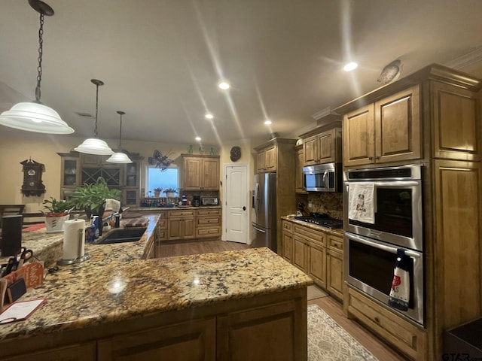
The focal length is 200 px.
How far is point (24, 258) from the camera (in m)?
1.05
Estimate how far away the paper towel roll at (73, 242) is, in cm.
135.0
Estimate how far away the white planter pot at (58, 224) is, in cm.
176.9
